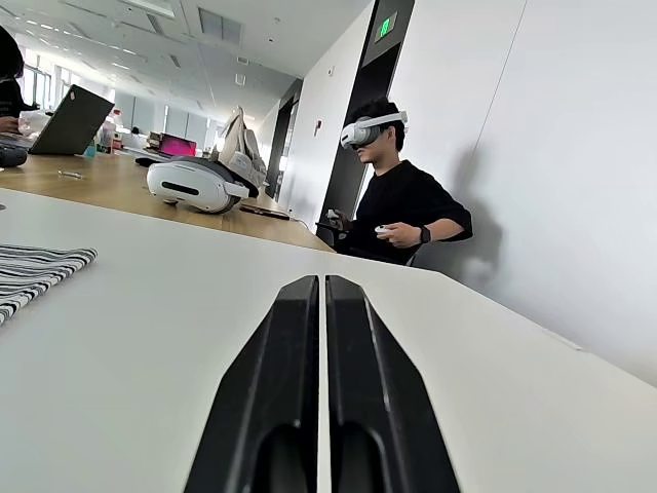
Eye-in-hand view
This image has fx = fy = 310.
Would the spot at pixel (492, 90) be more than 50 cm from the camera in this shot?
yes
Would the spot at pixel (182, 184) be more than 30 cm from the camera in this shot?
yes
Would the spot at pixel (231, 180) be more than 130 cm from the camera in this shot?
no
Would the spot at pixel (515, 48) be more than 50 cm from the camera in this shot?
yes
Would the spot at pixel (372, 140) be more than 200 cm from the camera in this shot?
no
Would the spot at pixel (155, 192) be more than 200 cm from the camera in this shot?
no
